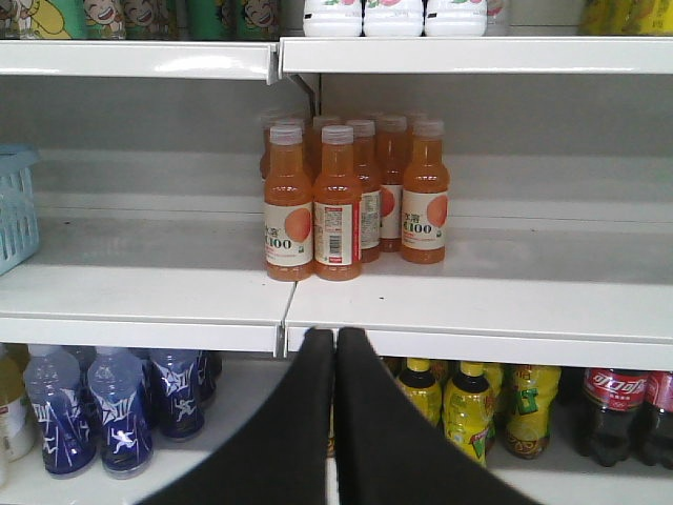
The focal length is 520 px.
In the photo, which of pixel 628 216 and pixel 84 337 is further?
pixel 628 216

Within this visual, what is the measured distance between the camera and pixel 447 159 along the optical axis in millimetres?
857

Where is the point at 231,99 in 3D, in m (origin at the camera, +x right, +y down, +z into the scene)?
(-0.164, -0.225, 0.846)

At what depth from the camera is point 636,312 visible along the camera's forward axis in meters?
0.61

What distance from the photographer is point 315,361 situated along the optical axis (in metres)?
0.10

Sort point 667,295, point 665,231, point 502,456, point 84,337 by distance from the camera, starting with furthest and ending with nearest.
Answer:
point 665,231 > point 502,456 > point 667,295 > point 84,337

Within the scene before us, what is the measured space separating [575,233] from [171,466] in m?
0.73

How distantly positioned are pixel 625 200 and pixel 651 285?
215 mm

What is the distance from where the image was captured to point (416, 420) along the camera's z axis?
80 millimetres

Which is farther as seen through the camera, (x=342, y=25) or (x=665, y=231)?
(x=665, y=231)

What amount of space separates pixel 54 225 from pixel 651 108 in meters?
0.97

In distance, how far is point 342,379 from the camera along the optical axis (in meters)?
0.10

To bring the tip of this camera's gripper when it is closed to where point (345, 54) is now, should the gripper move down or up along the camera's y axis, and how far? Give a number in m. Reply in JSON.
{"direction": "up", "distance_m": 0.195}

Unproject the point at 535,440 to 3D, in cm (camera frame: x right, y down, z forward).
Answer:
(29.8, 29.8, 77.1)

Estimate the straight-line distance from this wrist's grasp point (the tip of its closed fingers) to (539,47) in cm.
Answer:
42.3

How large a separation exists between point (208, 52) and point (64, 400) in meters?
0.53

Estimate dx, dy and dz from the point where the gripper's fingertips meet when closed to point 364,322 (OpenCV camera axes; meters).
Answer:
(0.035, 0.066, 0.467)

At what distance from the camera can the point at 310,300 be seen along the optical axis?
638 millimetres

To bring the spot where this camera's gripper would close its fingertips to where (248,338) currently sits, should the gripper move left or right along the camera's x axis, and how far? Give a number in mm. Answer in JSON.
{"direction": "left", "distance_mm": 96}

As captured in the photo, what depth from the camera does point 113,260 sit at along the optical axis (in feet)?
2.47

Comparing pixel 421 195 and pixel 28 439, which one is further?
pixel 28 439

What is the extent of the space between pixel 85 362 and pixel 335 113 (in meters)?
0.53

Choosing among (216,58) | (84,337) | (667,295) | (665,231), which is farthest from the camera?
(665,231)

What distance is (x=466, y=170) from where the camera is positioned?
85.6 cm

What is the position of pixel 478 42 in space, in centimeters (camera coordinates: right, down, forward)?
(12.7, -17.0, 45.4)

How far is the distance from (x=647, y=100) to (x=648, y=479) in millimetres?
557

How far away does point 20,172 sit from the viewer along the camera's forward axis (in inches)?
27.92
